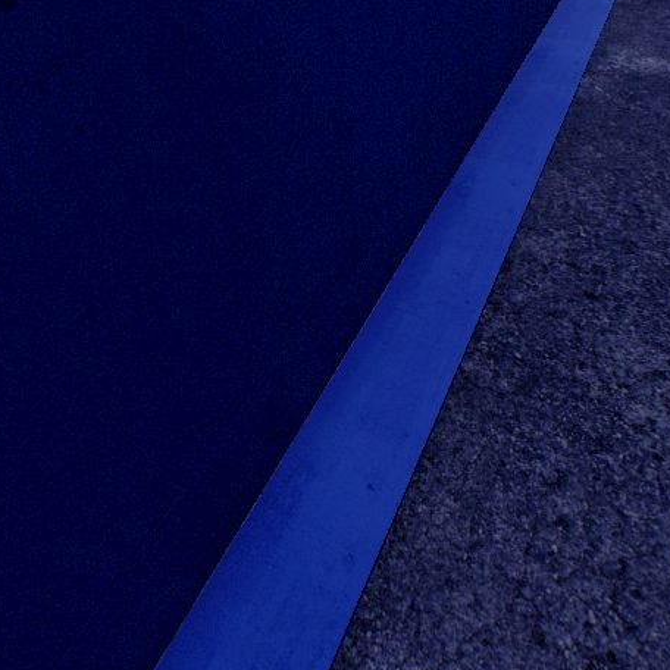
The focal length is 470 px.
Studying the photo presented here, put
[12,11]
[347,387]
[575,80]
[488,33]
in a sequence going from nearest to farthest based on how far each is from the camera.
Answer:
[12,11], [347,387], [488,33], [575,80]

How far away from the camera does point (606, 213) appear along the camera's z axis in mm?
2544

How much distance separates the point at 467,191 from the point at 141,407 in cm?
229

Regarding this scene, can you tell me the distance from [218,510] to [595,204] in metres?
2.53

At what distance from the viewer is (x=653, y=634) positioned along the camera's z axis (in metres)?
1.50

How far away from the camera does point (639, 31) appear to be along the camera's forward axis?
12.3ft

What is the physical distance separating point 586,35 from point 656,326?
323 cm

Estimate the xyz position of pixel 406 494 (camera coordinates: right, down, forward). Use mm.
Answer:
(286, 606, 1882)

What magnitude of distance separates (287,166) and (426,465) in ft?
4.17

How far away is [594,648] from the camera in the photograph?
4.96 ft

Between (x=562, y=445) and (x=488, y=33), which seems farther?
(x=488, y=33)

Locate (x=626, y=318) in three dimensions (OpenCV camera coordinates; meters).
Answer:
(1.41, -0.08, 2.14)

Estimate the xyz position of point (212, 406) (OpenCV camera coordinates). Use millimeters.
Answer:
(-351, 199, 1457)

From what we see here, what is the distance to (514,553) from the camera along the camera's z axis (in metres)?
1.70

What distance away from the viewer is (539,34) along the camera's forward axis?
152 inches

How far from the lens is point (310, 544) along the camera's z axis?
1806mm

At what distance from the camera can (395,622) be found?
5.45 ft

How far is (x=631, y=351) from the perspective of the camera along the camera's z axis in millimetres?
2036

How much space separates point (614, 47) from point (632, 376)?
3.39m

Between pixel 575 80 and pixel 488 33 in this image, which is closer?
pixel 488 33

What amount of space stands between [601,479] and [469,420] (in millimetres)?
534

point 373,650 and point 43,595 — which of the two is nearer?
point 43,595

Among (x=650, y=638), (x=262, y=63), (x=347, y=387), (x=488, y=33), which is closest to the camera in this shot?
(x=262, y=63)
